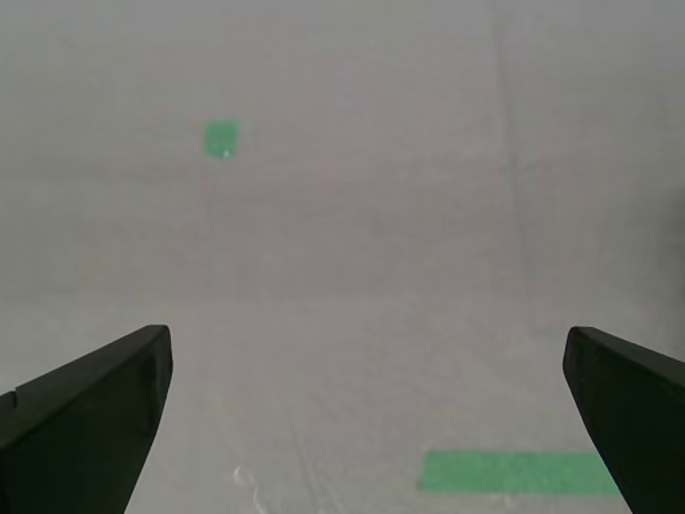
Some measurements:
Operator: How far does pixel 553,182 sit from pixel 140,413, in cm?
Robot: 28 centimeters.
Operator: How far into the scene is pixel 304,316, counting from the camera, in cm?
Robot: 28 centimeters.
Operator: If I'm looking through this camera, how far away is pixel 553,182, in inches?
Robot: 12 inches.
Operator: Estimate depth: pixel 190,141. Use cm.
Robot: 31 centimeters.
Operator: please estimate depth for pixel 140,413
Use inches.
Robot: 4 inches.
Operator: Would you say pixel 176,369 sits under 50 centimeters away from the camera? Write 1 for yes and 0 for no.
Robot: 1
